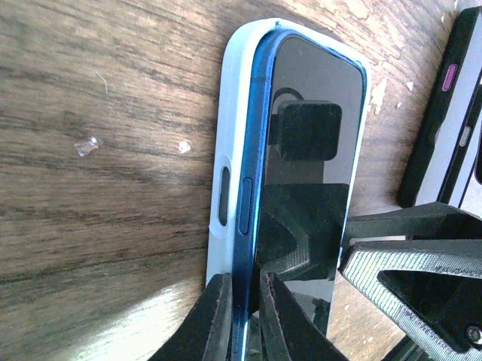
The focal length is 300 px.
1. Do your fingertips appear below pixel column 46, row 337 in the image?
No.
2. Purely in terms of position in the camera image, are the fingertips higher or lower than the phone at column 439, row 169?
In the camera image, the fingertips appear lower than the phone at column 439, row 169.
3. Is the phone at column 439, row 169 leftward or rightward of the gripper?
The phone at column 439, row 169? right.
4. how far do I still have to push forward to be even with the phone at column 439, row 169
Roughly 5.6 in.
